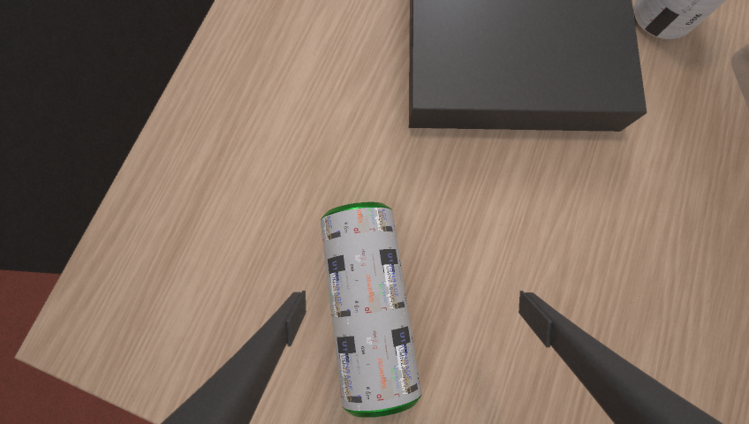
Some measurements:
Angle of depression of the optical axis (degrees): 78 deg
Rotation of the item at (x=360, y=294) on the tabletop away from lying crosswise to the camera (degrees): 82 deg
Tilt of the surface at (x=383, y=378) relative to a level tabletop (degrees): 8 deg
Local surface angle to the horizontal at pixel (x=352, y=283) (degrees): 17 deg
